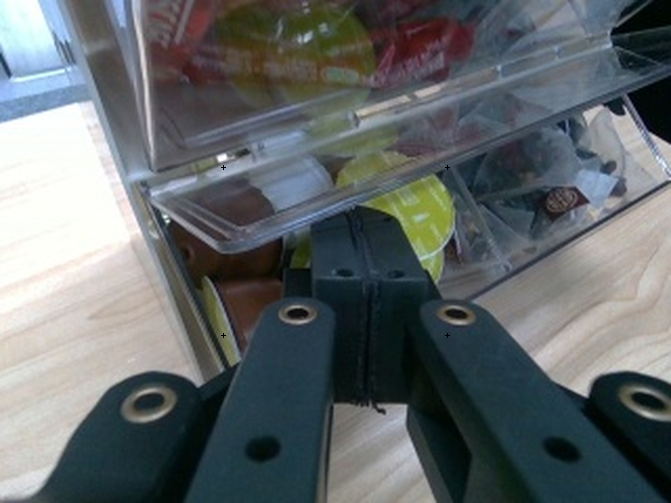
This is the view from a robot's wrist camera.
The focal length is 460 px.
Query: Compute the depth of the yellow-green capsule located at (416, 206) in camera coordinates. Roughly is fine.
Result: 8 inches
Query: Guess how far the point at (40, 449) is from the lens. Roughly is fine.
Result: 8 inches
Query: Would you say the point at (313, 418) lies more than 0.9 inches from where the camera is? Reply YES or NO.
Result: YES
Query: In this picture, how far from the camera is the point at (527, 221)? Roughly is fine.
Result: 9 inches
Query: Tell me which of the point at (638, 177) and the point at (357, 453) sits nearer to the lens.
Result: the point at (357, 453)
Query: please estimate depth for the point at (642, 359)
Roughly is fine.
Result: 11 inches
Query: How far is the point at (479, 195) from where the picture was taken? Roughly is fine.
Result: 10 inches
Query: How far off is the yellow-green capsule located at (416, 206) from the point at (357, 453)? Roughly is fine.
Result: 5 inches
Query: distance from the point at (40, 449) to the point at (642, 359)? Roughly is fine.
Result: 13 inches
